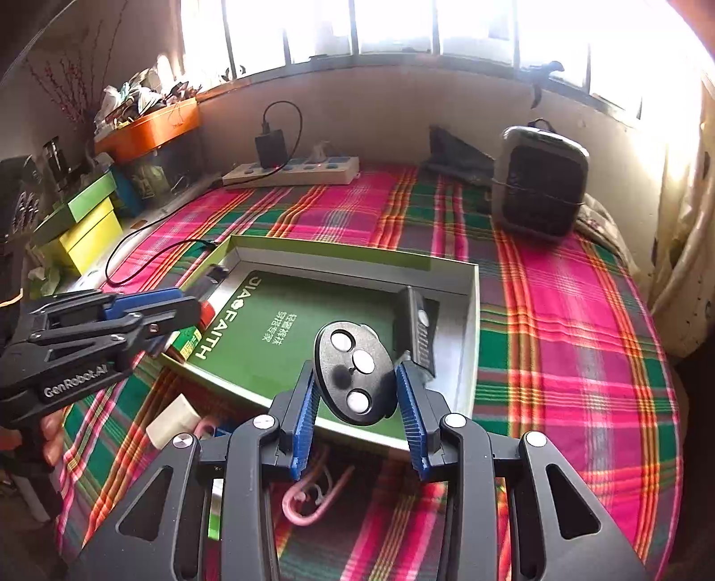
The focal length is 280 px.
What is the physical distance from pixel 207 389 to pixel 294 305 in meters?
0.10

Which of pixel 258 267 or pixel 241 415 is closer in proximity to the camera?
pixel 241 415

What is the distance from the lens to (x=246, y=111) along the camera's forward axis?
45.0cm

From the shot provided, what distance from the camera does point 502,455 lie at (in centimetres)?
6.4

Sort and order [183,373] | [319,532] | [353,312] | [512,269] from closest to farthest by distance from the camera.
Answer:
[319,532], [183,373], [353,312], [512,269]

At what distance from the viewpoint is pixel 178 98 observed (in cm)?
37.1

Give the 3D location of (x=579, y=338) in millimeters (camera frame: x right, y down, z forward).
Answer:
(199, 35, 183)

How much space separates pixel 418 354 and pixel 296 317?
0.353 ft

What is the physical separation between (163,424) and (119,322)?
7.5 cm

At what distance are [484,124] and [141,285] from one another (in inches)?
22.47

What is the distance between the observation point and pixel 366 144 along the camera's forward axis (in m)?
0.45

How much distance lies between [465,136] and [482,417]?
434 mm

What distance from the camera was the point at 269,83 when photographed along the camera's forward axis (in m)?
0.40

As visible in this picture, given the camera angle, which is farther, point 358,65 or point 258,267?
point 358,65

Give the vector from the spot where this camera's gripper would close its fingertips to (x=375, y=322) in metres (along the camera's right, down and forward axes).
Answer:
(0.014, -0.019, 0.083)

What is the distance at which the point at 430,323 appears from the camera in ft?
0.67

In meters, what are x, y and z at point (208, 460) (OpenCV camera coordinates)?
(-0.043, 0.047, 0.062)

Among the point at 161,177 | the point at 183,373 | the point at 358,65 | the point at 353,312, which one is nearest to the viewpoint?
the point at 183,373

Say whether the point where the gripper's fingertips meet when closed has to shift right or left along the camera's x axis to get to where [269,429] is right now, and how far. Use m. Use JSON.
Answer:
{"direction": "left", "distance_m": 0.027}

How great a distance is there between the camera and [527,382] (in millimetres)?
165

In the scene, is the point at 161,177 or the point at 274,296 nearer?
the point at 274,296

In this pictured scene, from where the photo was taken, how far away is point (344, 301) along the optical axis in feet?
0.75

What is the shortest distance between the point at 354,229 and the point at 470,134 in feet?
0.94

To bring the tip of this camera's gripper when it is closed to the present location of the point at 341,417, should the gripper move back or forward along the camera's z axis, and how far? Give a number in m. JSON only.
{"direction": "back", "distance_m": 0.030}

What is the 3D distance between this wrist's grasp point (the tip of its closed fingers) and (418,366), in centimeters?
4.5

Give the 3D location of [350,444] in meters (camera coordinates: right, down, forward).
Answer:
(-0.003, 0.079, 0.137)

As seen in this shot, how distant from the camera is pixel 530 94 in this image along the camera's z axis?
11.12 inches
